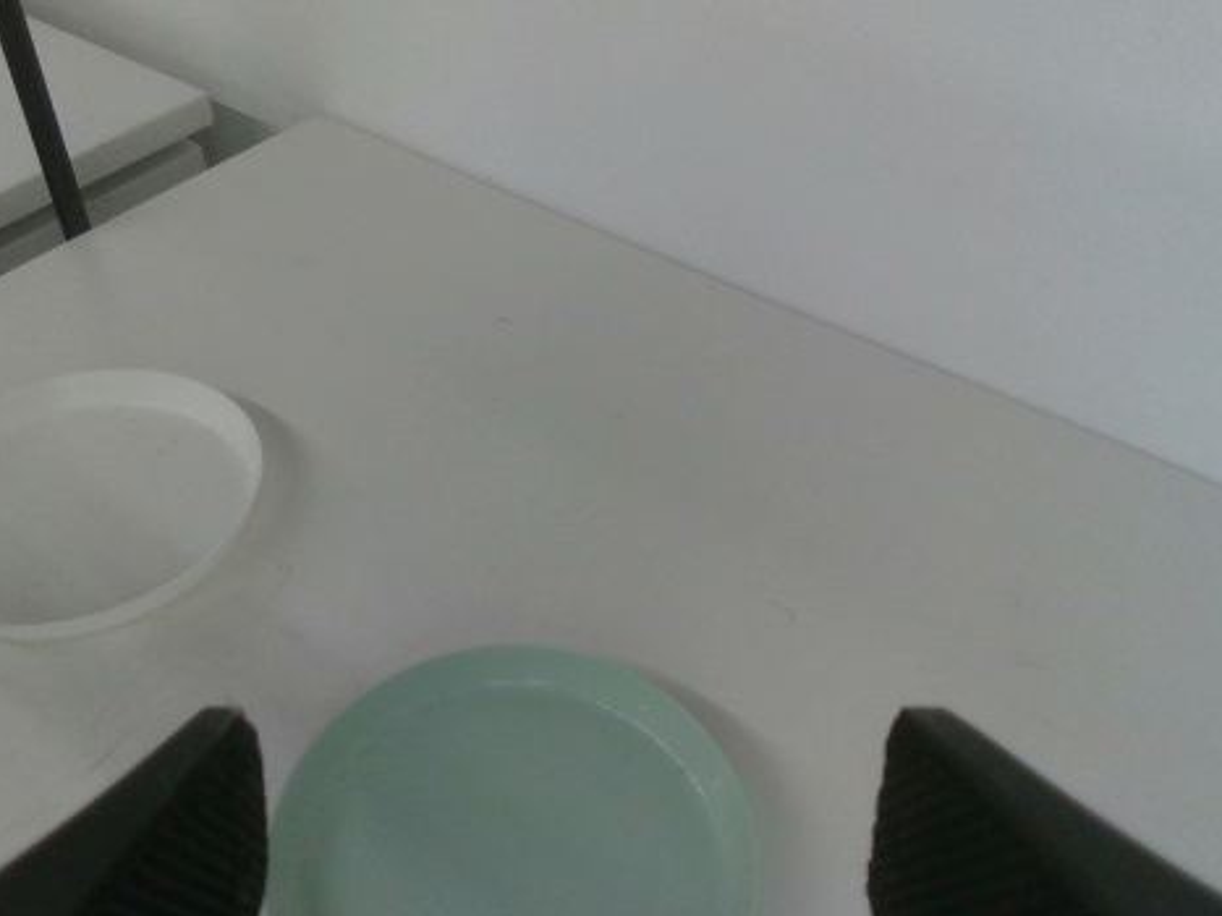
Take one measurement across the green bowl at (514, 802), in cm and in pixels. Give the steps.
Physical span ≈ 18.2 cm
Edge pixels: (283, 794), (744, 794)
Span in the image = 744 − 283 = 461 px
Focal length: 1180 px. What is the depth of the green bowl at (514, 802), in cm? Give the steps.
Distance from the camera = focal length × physical span ÷ span in the image = 1180 × 18.2 ÷ 461 = 46.6 cm
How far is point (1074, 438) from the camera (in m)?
0.62
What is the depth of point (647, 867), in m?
0.46
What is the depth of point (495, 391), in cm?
65.9
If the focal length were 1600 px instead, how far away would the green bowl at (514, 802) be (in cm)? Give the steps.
Distance from the camera = focal length × physical span ÷ span in the image = 1600 × 18.2 ÷ 461 = 63.2 cm
